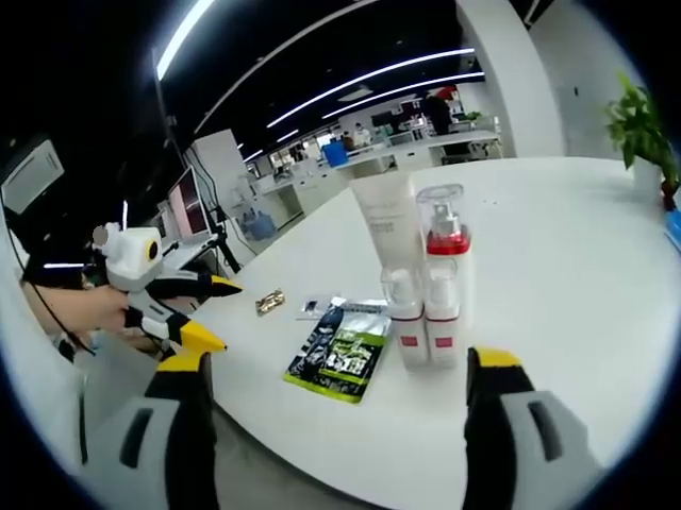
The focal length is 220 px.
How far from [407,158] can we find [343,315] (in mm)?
2239

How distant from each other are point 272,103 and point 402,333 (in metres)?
5.148

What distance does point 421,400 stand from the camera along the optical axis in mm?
171

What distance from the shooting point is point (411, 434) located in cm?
14.3

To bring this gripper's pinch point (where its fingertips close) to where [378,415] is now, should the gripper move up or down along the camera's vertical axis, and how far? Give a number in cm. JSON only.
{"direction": "down", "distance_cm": 10.2}

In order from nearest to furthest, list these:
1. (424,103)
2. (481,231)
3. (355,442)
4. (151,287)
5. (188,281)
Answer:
(355,442) → (151,287) → (188,281) → (481,231) → (424,103)

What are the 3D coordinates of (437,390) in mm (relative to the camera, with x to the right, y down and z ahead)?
(96, 134, 172)

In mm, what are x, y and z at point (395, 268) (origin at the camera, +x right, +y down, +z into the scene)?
(55, 14, 211)

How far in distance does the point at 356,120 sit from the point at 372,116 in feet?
1.371

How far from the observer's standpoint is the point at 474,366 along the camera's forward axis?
0.077m

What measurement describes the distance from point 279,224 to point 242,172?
1.383 m

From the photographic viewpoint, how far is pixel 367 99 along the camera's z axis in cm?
431.3

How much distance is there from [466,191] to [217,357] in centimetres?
75.3

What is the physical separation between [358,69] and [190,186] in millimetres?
4525

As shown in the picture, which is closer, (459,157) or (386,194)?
(386,194)

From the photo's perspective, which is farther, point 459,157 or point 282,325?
point 459,157

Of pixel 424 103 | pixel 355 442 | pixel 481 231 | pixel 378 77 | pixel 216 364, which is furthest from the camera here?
pixel 378 77

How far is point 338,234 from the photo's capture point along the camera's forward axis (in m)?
0.626

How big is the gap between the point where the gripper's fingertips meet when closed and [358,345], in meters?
0.146

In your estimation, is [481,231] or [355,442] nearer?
[355,442]

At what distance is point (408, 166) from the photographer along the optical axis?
7.110 ft

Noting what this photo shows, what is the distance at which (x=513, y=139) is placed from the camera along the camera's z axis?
163.6cm

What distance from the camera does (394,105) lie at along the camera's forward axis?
13.648ft

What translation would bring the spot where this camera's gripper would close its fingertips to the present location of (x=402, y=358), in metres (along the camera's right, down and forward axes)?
(0.055, 0.054, 0.079)

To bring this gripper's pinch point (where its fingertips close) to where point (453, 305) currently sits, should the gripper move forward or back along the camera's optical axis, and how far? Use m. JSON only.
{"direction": "forward", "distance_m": 0.020}

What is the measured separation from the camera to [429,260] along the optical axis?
0.564ft

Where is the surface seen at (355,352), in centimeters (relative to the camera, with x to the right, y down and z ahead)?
(2.1, 12.0, 25.3)
